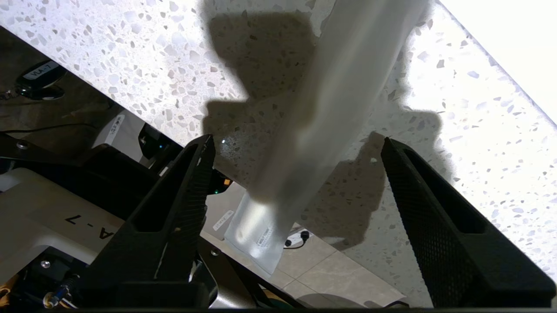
spatial distance point x=44, y=190 to the long thin packet near x=339, y=100	28.4 cm
depth of the long thin packet near x=339, y=100	12.7 cm
point x=411, y=41 camera range	11.8 cm
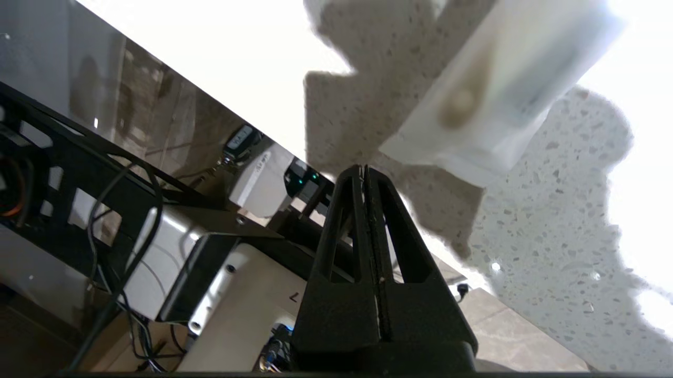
spatial distance point x=237, y=100 to the packet near x=489, y=94	13.8 cm
depth of point x=27, y=113	32.1 cm
the packet near x=489, y=94 camera range	8.5 cm
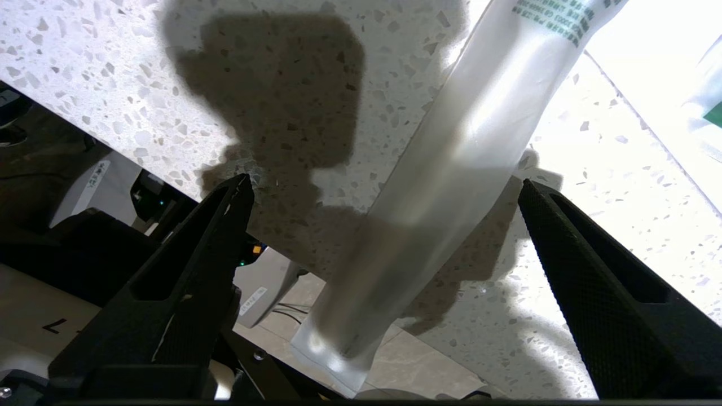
spatial distance point x=458, y=286 to the translucent white tube near x=469, y=146	7.2 cm
depth of point x=654, y=91	12.1 cm
point x=88, y=187 camera range	82.3 cm
